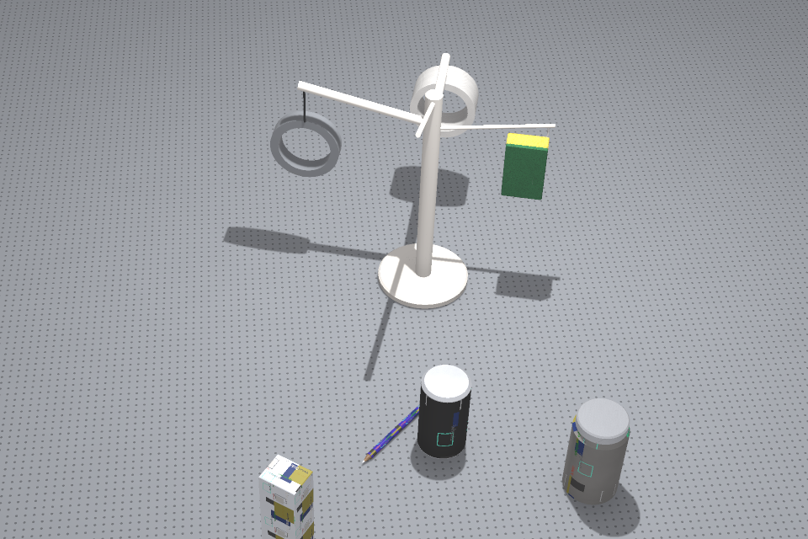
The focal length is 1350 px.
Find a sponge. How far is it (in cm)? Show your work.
Pixel: (524, 166)
Edge pixels: (504, 163), (544, 168)
Apparent span = sqrt((544 - 504)**2 + (168 - 163)**2) = 40 px
True span ~ 5.5 cm
Distance = focal length * true span / apparent span = 1350 * 5.5 / 40 = 185.6 cm
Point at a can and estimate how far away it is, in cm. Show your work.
Pixel: (443, 411)
Edge pixels: (419, 410), (468, 413)
Apparent span = sqrt((468 - 419)**2 + (413 - 410)**2) = 49 px
True span ~ 6.5 cm
Distance = focal length * true span / apparent span = 1350 * 6.5 / 49 = 179.1 cm
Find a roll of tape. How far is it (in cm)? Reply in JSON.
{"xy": [452, 83], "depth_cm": 197.6}
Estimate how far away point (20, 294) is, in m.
2.007
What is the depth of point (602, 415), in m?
1.691
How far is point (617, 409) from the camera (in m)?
1.699
